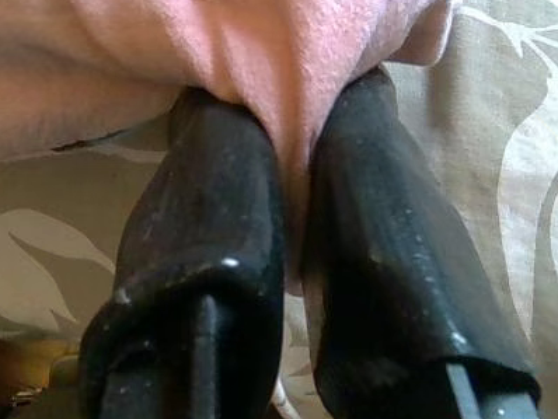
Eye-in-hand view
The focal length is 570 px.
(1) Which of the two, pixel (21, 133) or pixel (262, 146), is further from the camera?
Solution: pixel (21, 133)
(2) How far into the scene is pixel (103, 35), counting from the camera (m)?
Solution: 0.076
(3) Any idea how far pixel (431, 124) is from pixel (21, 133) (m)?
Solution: 0.128
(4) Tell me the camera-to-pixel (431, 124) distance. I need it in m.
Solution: 0.183
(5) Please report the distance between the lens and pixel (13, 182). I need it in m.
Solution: 0.172
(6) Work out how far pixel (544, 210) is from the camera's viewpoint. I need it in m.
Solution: 0.185
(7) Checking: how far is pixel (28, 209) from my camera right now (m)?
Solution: 0.174
